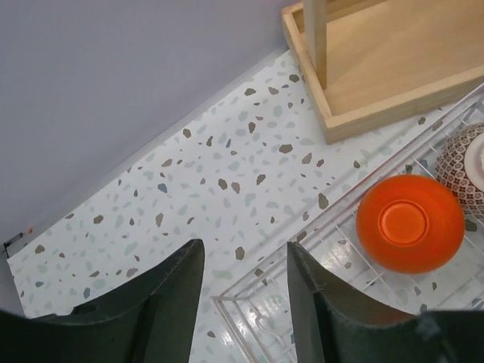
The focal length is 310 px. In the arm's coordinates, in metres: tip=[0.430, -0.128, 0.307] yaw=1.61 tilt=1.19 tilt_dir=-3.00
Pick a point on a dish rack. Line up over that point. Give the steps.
Dish rack: pixel (475, 280)
Where the gripper would land: (305, 284)
Error right in the image ≈ 0.208 m
Error up in the image ≈ 0.000 m
Image right, in the arm's axes = (cos(yaw), sin(yaw)) = (cos(1.61), sin(1.61)) = (-0.039, 0.999)
Image up, in the arm's axes = (-sin(yaw), cos(yaw)) = (-0.999, -0.039)
Move = error right · image right + error up · image up = 0.208 · (-0.039, 0.999) + 0.000 · (-0.999, -0.039) = (-0.008, 0.208) m
Target = tip + move = (0.430, -0.128) + (-0.008, 0.208) = (0.422, 0.080) m
Distance to move = √((-0.008)² + 0.208²) = 0.208 m
Lined up before moving (within 0.02 m)? 0.208 ≥ 0.02, so no
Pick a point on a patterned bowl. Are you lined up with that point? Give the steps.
Patterned bowl: pixel (475, 162)
Where the gripper would land: (305, 284)
Error right in the image ≈ 0.190 m
Error up in the image ≈ 0.111 m
Image right, in the arm's axes = (cos(yaw), sin(yaw)) = (cos(1.61), sin(1.61)) = (-0.039, 0.999)
Image up, in the arm's axes = (-sin(yaw), cos(yaw)) = (-0.999, -0.039)
Move = error right · image right + error up · image up = 0.190 · (-0.039, 0.999) + 0.111 · (-0.999, -0.039) = (-0.118, 0.185) m
Target = tip + move = (0.430, -0.128) + (-0.118, 0.185) = (0.312, 0.057) m
Distance to move = √((-0.118)² + 0.185²) = 0.219 m
Lined up (within 0.02 m)? 0.219 ≥ 0.02, so no
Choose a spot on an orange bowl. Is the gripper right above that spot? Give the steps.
Orange bowl: pixel (411, 222)
Where the gripper would land: (305, 284)
Error right in the image ≈ 0.117 m
Error up in the image ≈ 0.049 m
Image right, in the arm's axes = (cos(yaw), sin(yaw)) = (cos(1.61), sin(1.61)) = (-0.039, 0.999)
Image up, in the arm's axes = (-sin(yaw), cos(yaw)) = (-0.999, -0.039)
Move = error right · image right + error up · image up = 0.117 · (-0.039, 0.999) + 0.049 · (-0.999, -0.039) = (-0.054, 0.115) m
Target = tip + move = (0.430, -0.128) + (-0.054, 0.115) = (0.376, -0.013) m
Distance to move = √((-0.054)² + 0.115²) = 0.127 m
Lined up (within 0.02 m)? 0.127 ≥ 0.02, so no
